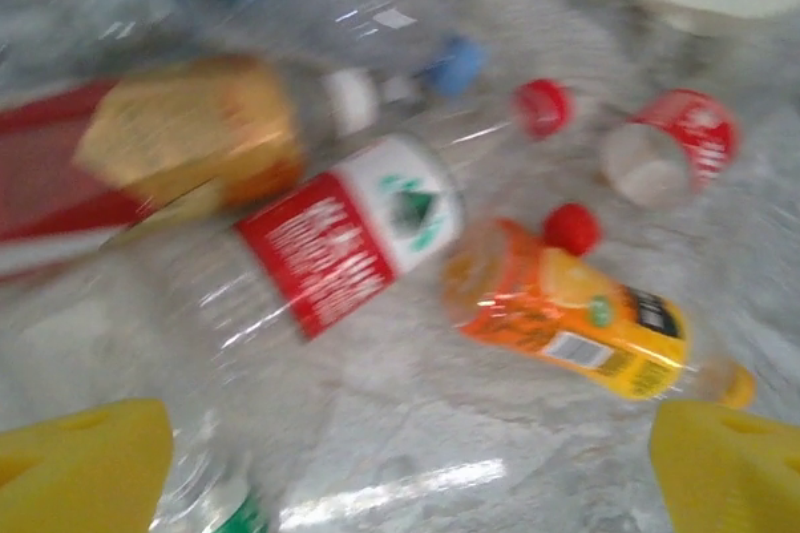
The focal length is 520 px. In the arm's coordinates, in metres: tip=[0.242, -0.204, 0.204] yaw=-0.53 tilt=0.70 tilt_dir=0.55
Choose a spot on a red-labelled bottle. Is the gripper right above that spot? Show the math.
Red-labelled bottle: pixel (348, 250)
Where the gripper would land: (275, 357)
Gap right in the image ≈ 0.020 m
Gap up in the image ≈ 0.047 m
Image right, in the arm's axes = (cos(yaw), sin(yaw)) = (cos(-0.53), sin(-0.53)) = (0.863, -0.506)
Image up, in the arm's axes = (-sin(yaw), cos(yaw)) = (0.506, 0.863)
Move = gap right × image right + gap up × image up = 0.020 × (0.863, -0.506) + 0.047 × (0.506, 0.863) = (0.041, 0.030) m
Target = tip + move = (0.242, -0.204) + (0.041, 0.030) = (0.283, -0.174) m
Length of the move = √(0.041² + 0.030²) = 0.051 m
Lined up (within 0.02 m)? 0.051 ≥ 0.02, so no
